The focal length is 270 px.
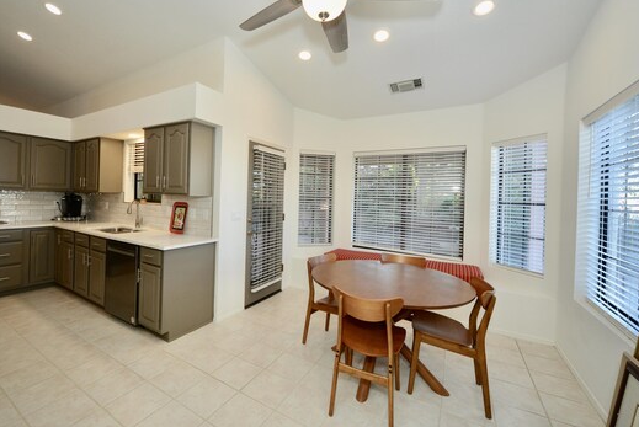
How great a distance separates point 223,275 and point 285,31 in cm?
270

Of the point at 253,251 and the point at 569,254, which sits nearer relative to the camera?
the point at 569,254

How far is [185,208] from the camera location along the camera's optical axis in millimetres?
3124

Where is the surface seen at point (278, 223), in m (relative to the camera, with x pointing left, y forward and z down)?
(0.64, 3.97, 0.12)

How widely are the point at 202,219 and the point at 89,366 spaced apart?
1592mm

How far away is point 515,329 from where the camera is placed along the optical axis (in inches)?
126

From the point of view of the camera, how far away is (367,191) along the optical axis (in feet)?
14.7

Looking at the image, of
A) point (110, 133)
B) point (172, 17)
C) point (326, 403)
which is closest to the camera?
point (326, 403)

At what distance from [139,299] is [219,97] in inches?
88.5

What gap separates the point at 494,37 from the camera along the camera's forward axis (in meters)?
2.58

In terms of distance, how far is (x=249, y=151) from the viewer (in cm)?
327

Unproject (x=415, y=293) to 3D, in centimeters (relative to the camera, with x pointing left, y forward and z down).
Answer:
(-66, 208, 56)

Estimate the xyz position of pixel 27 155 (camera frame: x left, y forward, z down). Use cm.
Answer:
(417, 336, -83)

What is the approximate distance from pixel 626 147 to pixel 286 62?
303 centimetres

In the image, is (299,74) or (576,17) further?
(299,74)

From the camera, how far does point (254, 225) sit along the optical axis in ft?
11.3

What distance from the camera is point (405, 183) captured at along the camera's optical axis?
4.25m

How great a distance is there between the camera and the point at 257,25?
1852 millimetres

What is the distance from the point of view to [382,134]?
13.8 ft

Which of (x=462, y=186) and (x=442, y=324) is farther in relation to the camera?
(x=462, y=186)

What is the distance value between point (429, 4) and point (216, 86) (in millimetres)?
2163

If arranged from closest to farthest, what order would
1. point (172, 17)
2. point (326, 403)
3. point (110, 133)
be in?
point (326, 403)
point (172, 17)
point (110, 133)

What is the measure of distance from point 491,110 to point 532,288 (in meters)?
2.12
